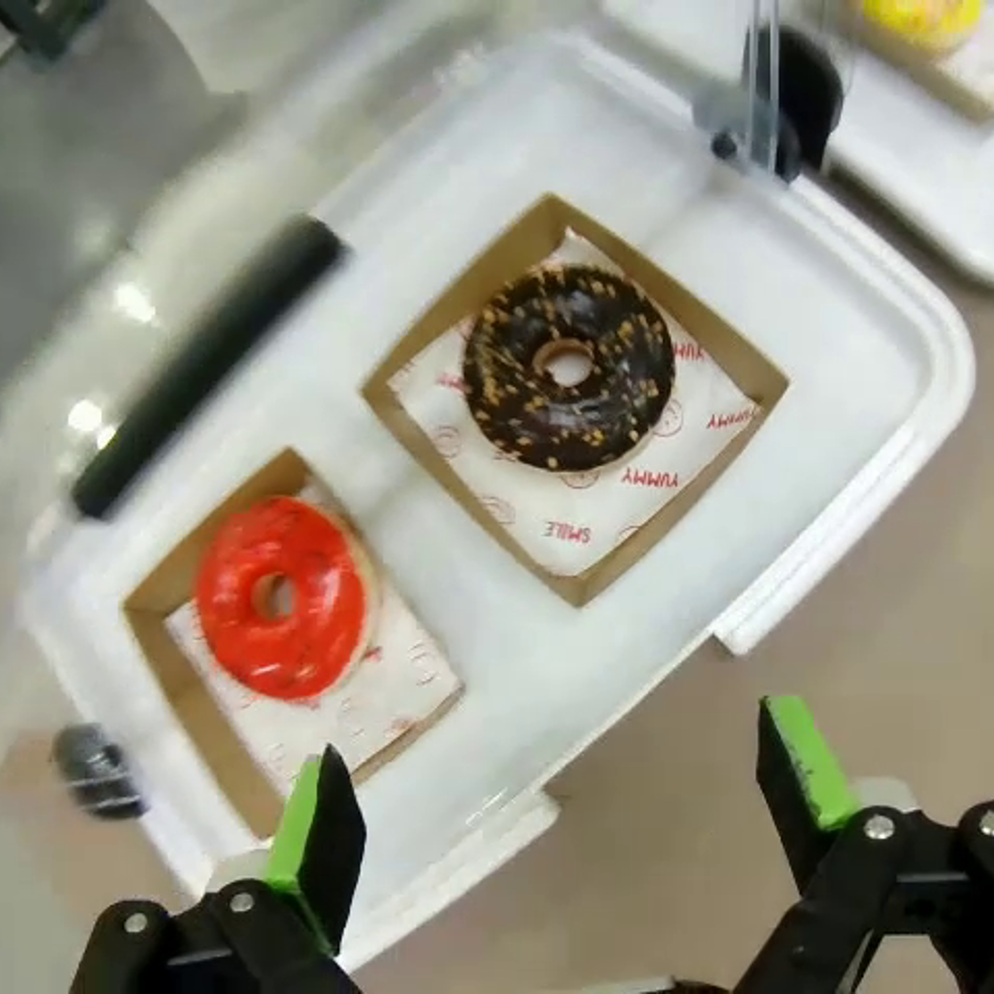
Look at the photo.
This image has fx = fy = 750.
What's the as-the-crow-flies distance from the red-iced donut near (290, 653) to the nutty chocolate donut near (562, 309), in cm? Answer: 19.1 centimetres.
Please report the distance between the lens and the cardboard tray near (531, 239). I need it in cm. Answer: 32.8 centimetres.
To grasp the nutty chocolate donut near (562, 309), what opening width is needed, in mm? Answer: 90 millimetres.
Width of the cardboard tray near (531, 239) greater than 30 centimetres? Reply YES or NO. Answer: NO.
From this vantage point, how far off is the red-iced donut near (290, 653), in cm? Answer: 32.2 centimetres.
